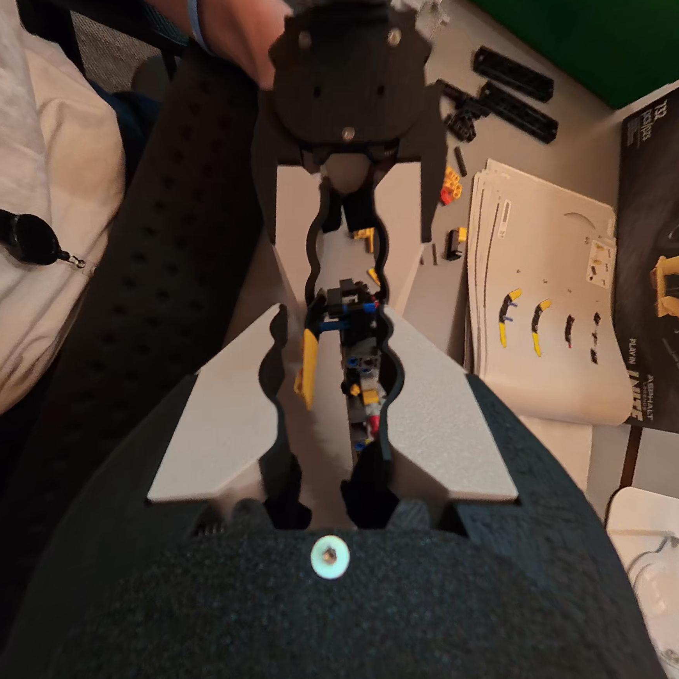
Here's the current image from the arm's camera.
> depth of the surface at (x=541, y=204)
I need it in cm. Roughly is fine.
I'd say 37 centimeters.
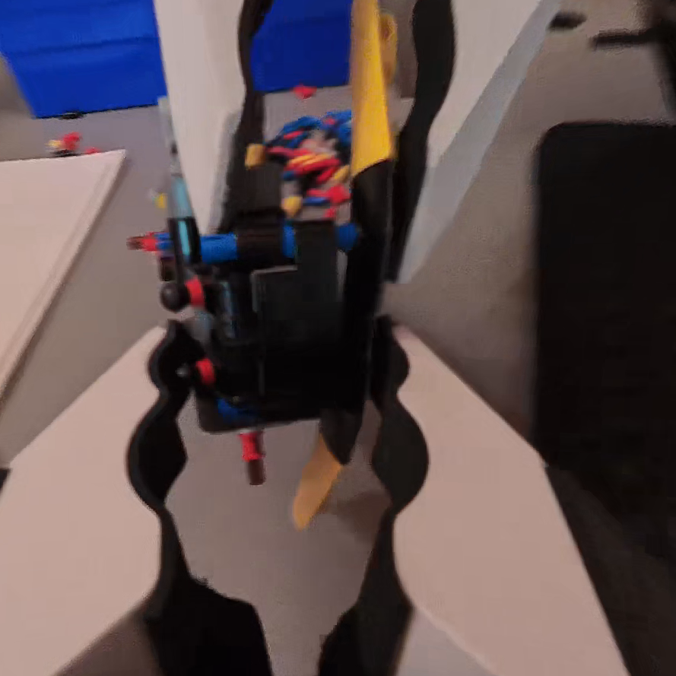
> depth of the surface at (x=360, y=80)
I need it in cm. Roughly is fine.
I'd say 12 centimeters.
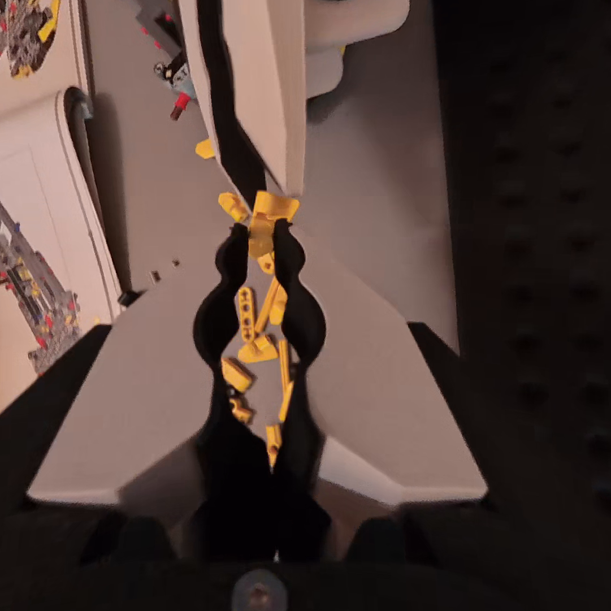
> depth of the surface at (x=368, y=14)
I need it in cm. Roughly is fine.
I'd say 13 centimeters.
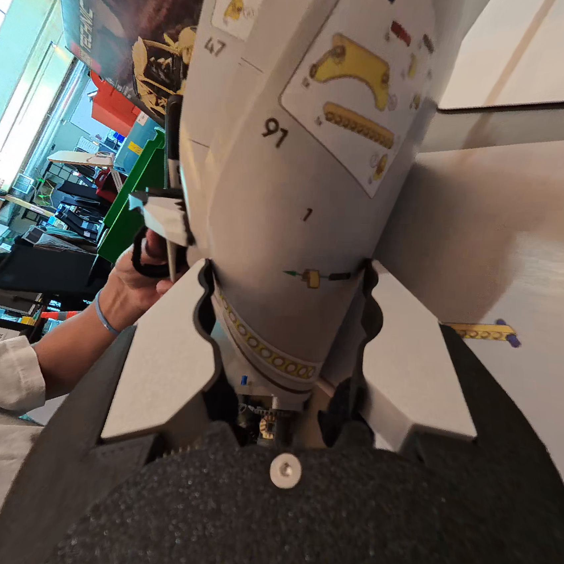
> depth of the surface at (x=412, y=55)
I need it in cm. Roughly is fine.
I'd say 9 centimeters.
